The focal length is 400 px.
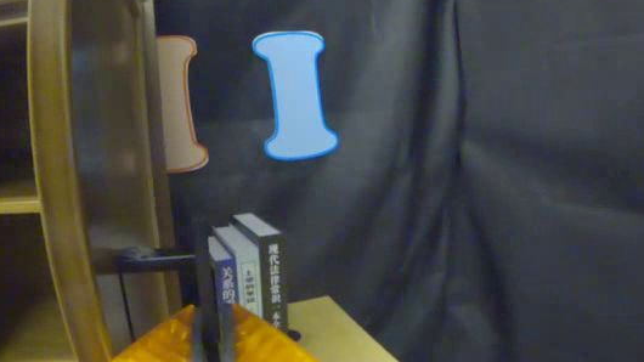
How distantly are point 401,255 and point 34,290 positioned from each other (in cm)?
83.4

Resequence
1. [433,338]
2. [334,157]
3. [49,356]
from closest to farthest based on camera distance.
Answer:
[49,356] < [334,157] < [433,338]

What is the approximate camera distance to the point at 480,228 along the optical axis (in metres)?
0.938

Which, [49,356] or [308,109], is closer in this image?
[49,356]

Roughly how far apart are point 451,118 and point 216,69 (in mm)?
582

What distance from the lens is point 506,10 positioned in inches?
30.87

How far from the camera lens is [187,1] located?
2.237 ft

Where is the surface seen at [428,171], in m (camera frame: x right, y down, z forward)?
(0.264, -0.021, 0.941)

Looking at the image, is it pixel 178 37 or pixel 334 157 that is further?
pixel 334 157

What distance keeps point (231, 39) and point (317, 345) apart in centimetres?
69.5

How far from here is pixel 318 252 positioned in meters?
0.865

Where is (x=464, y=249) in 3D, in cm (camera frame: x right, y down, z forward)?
(38.8, 20.7, 98.3)

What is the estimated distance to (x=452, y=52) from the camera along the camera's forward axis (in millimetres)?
922

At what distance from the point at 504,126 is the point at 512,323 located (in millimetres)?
542

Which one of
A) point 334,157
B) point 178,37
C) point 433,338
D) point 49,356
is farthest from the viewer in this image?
point 433,338

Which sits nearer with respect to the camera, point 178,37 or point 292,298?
point 178,37

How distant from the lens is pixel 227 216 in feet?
2.591

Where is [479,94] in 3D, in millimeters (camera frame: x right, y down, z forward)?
(402, -226, 898)

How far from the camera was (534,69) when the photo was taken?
0.762m

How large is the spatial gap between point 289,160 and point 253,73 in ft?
0.728

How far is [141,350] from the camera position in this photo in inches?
3.91

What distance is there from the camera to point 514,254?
0.858 metres

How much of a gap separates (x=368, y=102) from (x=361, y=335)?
21.78 inches
